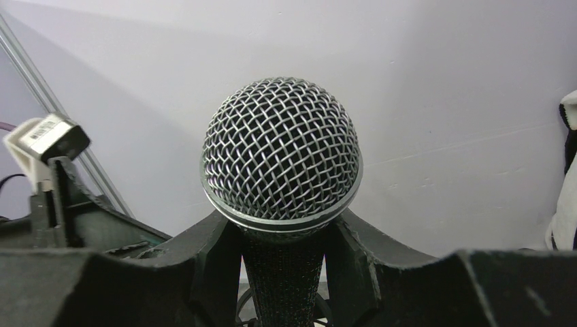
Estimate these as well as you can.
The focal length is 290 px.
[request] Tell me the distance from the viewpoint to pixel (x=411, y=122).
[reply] 18.7in.
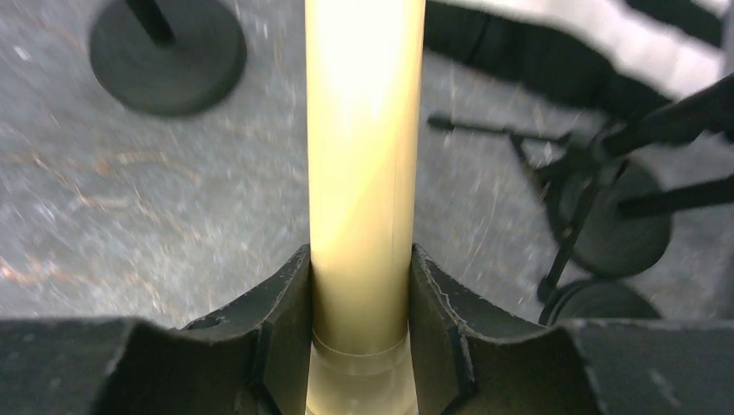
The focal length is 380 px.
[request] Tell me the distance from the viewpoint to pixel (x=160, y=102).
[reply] 10.8in.
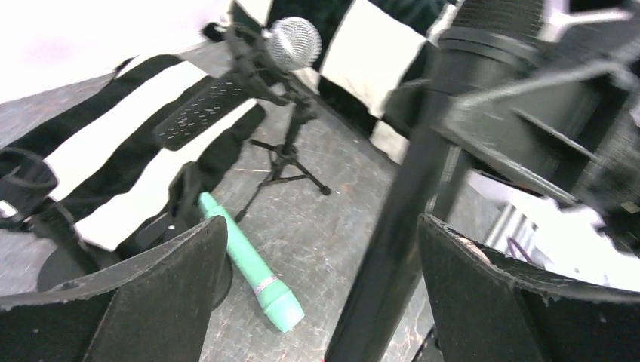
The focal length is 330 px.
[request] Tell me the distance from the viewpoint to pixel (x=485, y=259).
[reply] 3.6in.
